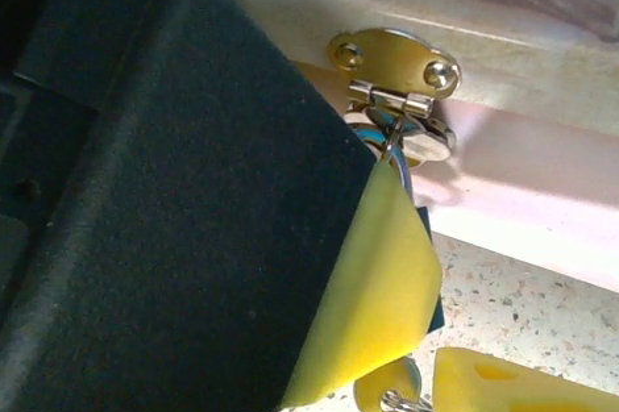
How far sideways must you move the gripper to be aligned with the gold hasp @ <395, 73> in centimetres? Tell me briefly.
Looks like 0.8 cm to the right.
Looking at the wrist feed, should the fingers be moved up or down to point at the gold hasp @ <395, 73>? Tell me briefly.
Up, in the camera frame.
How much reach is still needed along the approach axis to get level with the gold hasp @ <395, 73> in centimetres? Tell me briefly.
1.9 cm.
